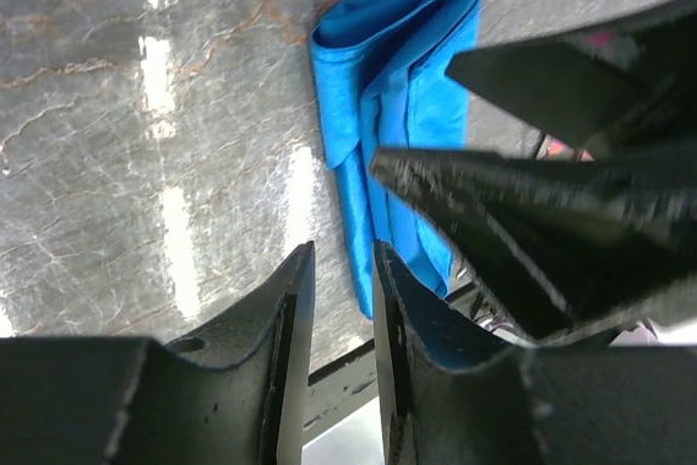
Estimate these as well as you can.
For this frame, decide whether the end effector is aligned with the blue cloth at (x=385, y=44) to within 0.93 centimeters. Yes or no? no
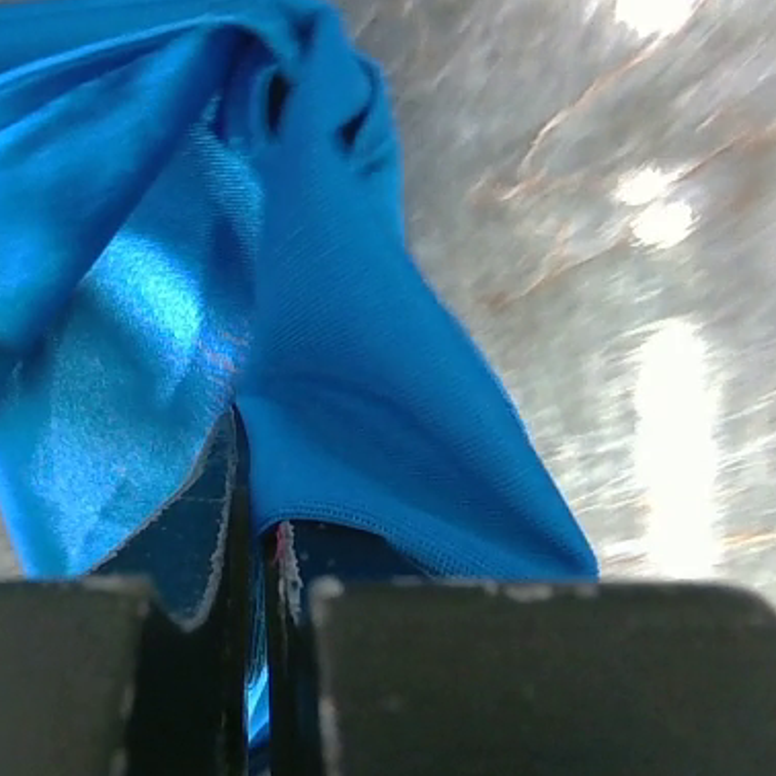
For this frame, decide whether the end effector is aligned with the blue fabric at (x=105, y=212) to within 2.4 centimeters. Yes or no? no
